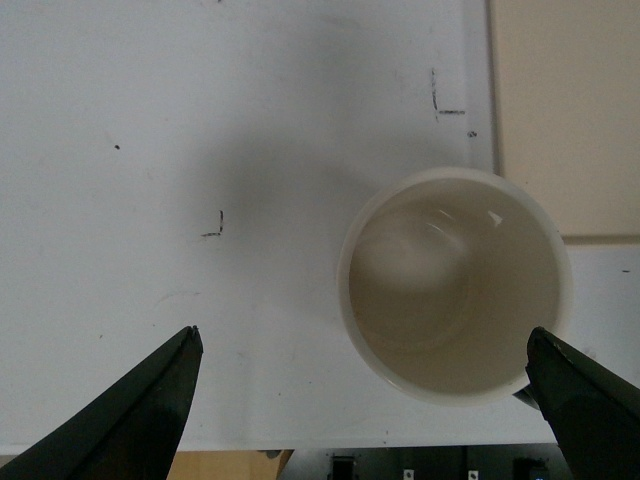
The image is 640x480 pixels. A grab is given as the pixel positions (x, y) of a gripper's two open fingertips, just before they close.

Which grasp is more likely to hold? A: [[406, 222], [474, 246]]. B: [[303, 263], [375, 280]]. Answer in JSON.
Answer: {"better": "B", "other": "too_narrow"}

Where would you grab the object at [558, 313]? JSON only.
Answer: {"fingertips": [[406, 148], [416, 244]]}

